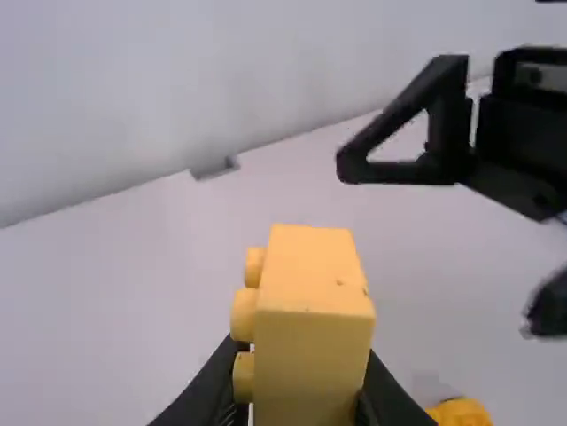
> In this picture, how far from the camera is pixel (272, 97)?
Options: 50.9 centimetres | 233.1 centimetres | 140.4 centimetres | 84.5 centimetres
50.9 centimetres
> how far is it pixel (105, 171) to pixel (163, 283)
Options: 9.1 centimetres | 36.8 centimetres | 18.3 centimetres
18.3 centimetres
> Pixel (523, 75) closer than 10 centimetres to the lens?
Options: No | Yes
No
